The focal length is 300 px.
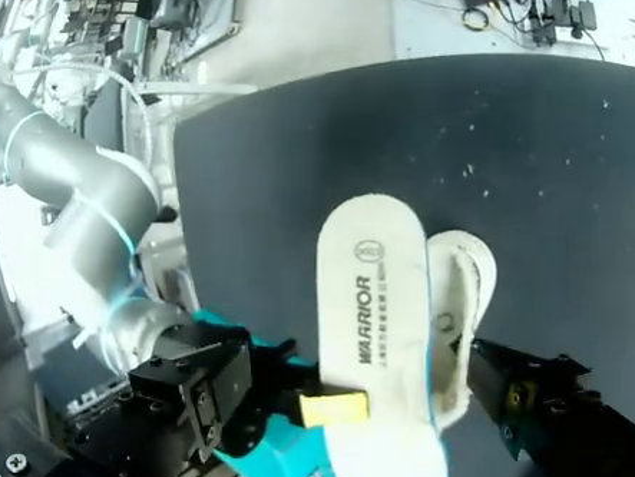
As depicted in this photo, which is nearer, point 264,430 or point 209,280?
point 264,430

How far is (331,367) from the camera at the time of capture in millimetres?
172

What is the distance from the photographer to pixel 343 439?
6.72 inches

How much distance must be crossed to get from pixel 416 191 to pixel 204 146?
381 millimetres

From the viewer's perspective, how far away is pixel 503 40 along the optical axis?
613mm

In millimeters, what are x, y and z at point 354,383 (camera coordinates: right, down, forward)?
(20, 86, 165)

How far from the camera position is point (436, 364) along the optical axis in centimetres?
23.0

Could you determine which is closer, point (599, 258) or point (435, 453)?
point (435, 453)

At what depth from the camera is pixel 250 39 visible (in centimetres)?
133.8

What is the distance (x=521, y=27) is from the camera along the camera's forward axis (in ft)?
1.829

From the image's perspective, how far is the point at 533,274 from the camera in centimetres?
21.7

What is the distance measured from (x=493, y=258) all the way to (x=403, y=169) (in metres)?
0.119

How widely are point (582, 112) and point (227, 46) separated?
1820mm

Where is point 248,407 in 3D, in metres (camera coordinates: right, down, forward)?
(-0.058, 0.133, 0.210)

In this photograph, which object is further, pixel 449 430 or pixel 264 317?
pixel 264 317

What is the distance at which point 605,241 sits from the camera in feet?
0.545

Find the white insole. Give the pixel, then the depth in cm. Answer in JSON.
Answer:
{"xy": [379, 348], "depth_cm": 15.7}

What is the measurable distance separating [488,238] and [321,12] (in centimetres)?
126.8
